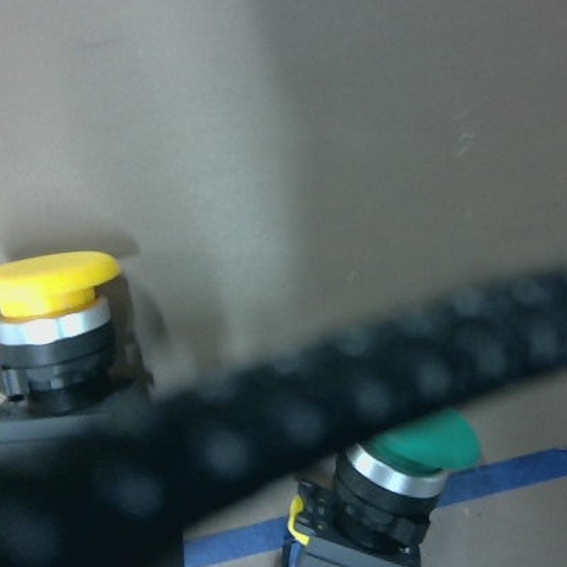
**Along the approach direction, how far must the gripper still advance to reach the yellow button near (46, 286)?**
approximately 0.010m

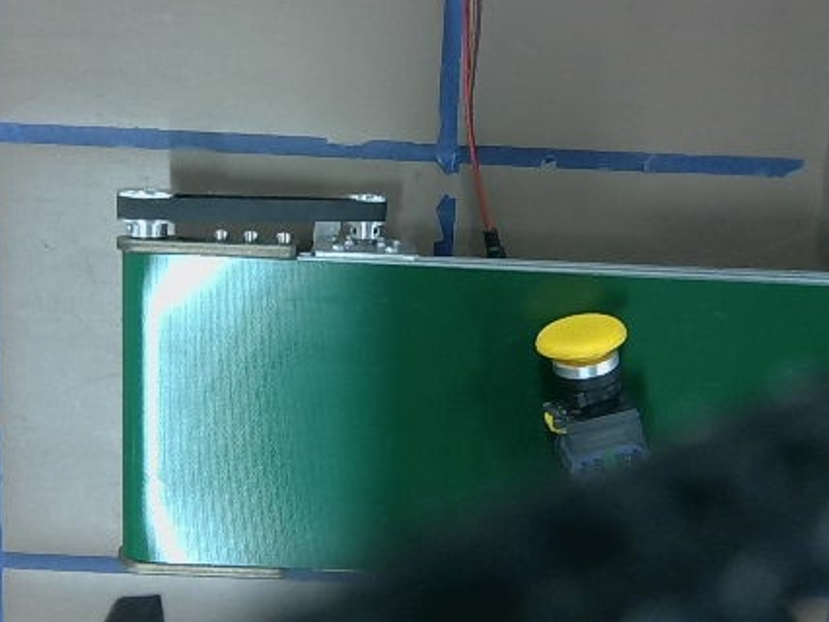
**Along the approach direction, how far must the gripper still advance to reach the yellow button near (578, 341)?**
approximately 0.244m

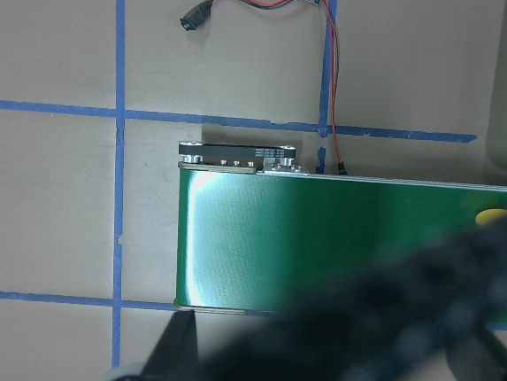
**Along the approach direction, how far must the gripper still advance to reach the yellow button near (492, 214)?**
approximately 0.275m

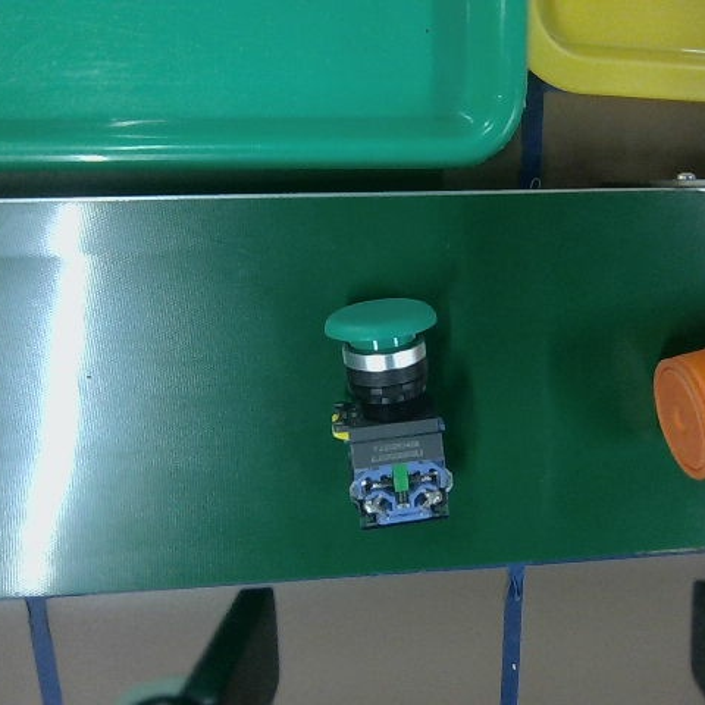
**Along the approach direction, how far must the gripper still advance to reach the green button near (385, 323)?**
approximately 0.078m

